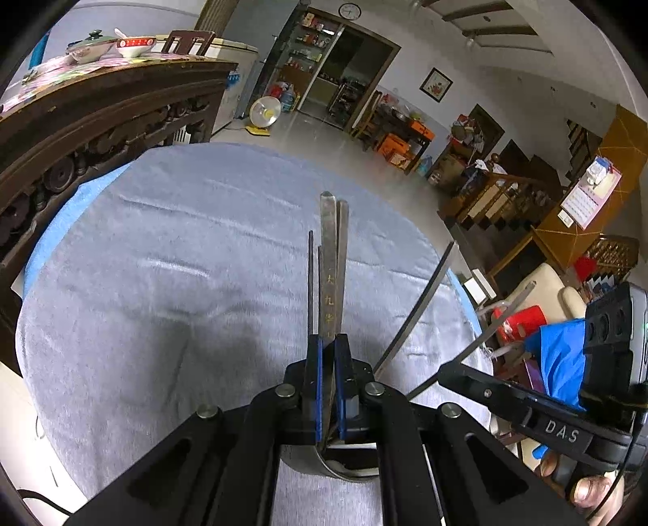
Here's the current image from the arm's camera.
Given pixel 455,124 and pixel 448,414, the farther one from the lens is pixel 455,124.
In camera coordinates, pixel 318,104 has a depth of 13.1ft.
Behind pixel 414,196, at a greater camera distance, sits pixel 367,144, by 2.1ft.
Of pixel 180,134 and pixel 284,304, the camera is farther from pixel 180,134.
